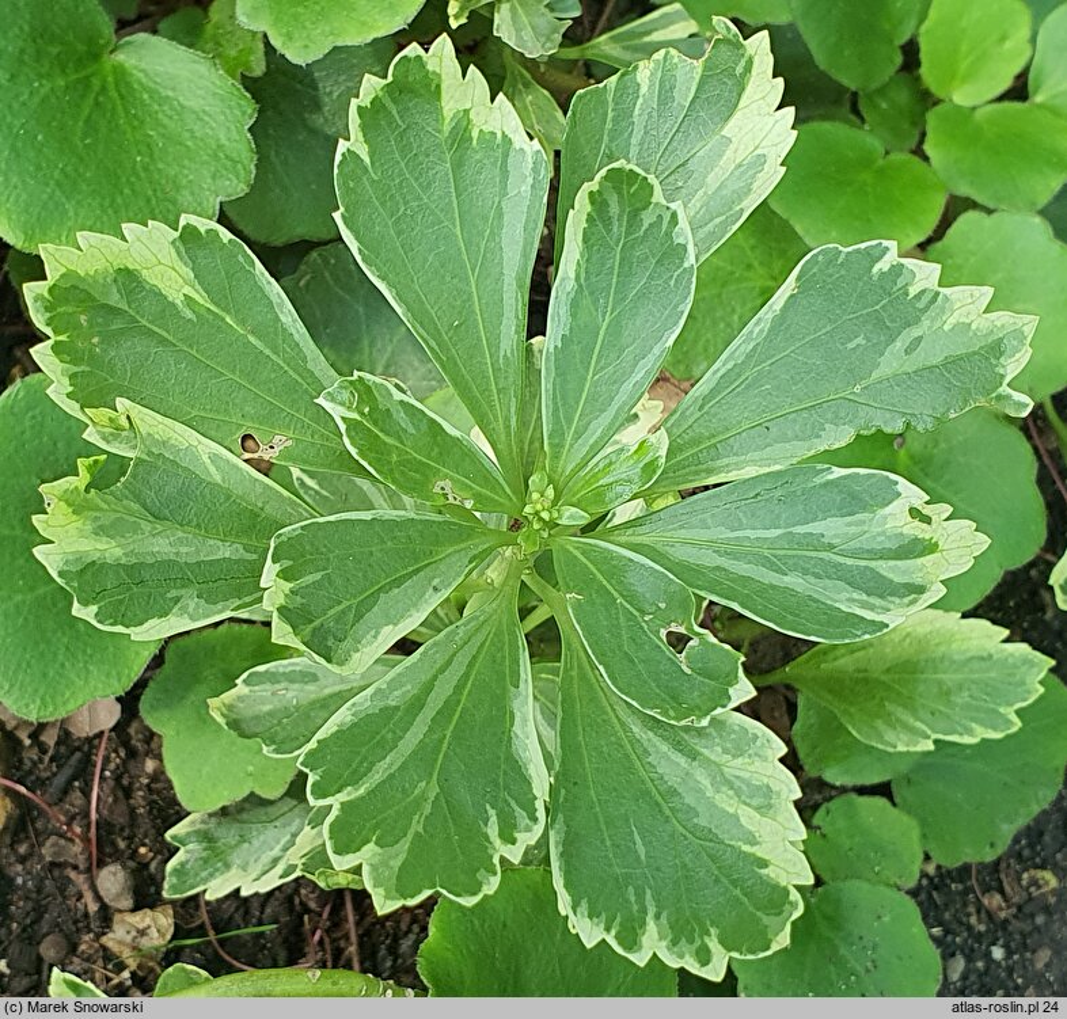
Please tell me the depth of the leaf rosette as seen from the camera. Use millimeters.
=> 252 mm
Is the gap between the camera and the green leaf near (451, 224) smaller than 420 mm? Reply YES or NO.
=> YES
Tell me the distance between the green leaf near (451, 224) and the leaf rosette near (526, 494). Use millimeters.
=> 41 mm
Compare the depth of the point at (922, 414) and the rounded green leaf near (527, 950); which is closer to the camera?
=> the point at (922, 414)
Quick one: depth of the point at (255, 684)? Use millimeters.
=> 270 mm
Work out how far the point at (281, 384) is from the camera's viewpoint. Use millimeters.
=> 245 mm
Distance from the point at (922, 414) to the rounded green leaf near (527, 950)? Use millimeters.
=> 114 mm
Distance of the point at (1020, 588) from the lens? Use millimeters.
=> 364 mm
